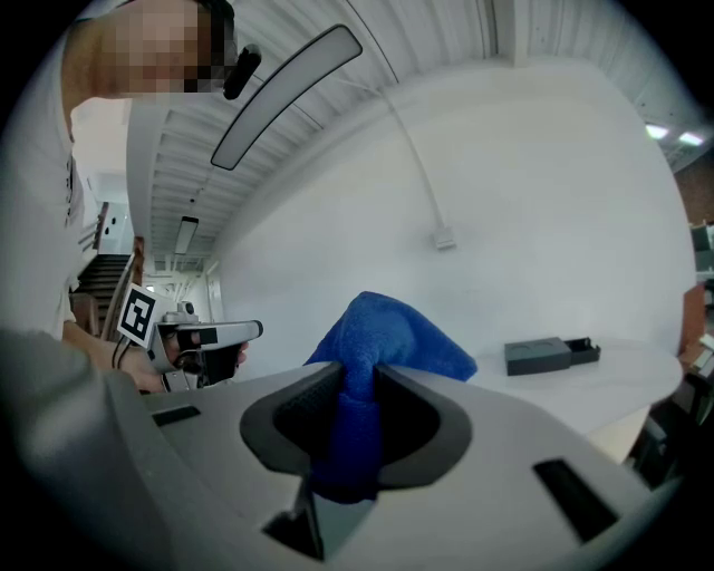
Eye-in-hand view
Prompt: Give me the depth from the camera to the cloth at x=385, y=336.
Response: 11.3 centimetres

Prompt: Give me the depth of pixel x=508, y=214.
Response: 57.2 centimetres

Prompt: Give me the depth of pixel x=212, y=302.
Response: 281.5 centimetres

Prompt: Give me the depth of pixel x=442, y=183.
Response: 71.4 centimetres

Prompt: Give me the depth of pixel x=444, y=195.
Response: 71.5 centimetres

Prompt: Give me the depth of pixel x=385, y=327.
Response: 11.7 centimetres

